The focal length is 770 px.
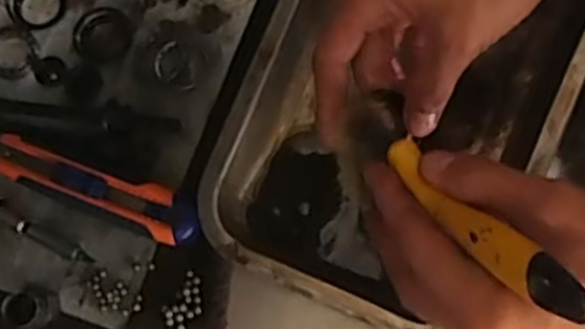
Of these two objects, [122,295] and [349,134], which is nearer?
[349,134]

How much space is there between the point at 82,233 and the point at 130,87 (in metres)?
0.102

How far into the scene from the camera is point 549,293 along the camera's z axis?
0.900 ft

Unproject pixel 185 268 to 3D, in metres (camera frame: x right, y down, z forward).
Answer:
(-0.067, 0.067, 0.495)

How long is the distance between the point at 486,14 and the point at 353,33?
68 millimetres

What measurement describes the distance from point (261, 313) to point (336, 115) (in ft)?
0.500

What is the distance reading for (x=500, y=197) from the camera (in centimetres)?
31.4

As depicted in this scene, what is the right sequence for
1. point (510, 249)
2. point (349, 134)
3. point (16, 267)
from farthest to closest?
1. point (16, 267)
2. point (349, 134)
3. point (510, 249)

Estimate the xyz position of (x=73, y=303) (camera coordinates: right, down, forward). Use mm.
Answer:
(-138, 89, 505)

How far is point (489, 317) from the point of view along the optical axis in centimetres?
30.6

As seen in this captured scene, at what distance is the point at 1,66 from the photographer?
0.552 metres

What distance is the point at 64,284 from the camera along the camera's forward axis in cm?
50.8

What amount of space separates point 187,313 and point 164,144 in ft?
0.374

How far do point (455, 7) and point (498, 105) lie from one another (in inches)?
5.67

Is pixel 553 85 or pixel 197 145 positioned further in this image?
pixel 197 145

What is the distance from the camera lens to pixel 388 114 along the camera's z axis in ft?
1.337

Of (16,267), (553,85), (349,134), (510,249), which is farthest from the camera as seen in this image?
(16,267)

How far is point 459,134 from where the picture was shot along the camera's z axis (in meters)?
0.489

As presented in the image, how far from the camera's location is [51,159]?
510 millimetres

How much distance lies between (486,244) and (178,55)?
30.6 cm

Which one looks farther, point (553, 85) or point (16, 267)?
point (16, 267)

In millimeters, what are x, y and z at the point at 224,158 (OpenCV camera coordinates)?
(-40, -3, 475)

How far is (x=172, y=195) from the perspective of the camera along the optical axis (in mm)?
496
